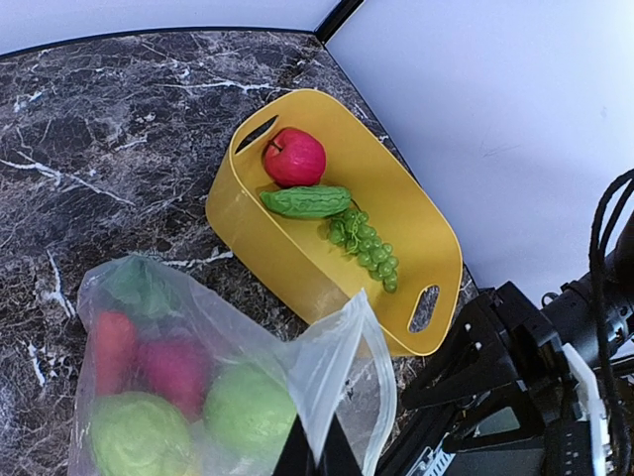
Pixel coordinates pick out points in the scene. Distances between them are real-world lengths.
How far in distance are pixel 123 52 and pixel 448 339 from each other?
523 millimetres

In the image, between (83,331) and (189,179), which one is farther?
(189,179)

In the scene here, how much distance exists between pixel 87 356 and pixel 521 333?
338mm

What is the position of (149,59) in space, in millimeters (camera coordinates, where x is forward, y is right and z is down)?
(409, -231, -260)

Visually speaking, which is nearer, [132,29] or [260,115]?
[260,115]

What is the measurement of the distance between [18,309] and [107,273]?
3.94 inches

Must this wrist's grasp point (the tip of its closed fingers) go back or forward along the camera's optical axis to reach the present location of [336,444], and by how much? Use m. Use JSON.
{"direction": "back", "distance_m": 0.023}

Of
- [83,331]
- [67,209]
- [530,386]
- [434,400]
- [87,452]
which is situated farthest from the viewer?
[67,209]

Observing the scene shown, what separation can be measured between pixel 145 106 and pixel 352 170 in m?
0.292

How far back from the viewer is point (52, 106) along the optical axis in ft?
1.005

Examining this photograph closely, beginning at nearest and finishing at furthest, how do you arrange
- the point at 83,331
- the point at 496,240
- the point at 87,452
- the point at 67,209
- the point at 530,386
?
1. the point at 530,386
2. the point at 87,452
3. the point at 83,331
4. the point at 67,209
5. the point at 496,240

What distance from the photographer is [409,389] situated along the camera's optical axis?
0.200 m

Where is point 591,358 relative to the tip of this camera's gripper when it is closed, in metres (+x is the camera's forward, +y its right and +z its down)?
(0.054, 0.169, 0.018)

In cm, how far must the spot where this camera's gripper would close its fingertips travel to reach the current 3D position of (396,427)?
39.8

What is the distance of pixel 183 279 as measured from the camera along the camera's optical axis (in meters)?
0.329

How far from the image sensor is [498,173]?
0.600 metres

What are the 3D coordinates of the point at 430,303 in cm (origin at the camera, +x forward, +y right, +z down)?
(54.7, 20.7, 10.9)

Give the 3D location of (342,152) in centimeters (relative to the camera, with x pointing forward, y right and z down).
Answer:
(44.9, 4.6, -11.8)

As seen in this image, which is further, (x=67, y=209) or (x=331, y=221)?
(x=331, y=221)

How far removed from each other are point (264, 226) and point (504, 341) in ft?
0.678

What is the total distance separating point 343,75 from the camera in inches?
26.40

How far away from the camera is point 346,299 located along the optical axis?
0.983 ft

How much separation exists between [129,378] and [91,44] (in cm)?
44.2

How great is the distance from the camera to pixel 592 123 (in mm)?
437

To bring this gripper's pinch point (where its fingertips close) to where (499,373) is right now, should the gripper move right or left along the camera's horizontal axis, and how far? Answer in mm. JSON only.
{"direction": "right", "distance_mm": 99}

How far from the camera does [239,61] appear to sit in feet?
1.666

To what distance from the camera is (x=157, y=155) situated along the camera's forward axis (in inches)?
14.52
